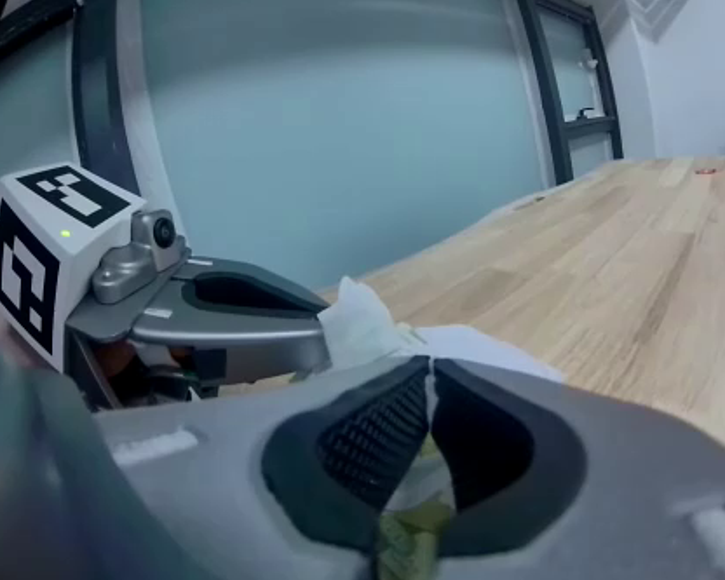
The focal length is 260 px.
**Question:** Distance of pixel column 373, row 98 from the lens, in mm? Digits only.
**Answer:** 713

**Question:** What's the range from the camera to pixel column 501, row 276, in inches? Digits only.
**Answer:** 12.5

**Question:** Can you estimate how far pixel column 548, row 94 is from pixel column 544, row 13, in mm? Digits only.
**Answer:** 647

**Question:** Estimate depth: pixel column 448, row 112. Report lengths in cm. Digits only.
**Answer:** 79.5

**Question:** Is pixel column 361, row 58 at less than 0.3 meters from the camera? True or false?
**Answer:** false

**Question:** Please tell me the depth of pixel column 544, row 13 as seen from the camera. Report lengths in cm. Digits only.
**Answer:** 71.2

